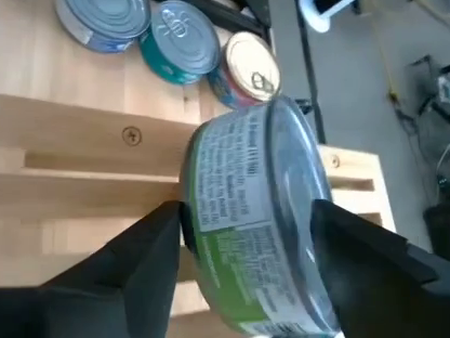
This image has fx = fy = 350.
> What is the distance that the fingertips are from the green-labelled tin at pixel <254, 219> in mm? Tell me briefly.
approx 15 millimetres
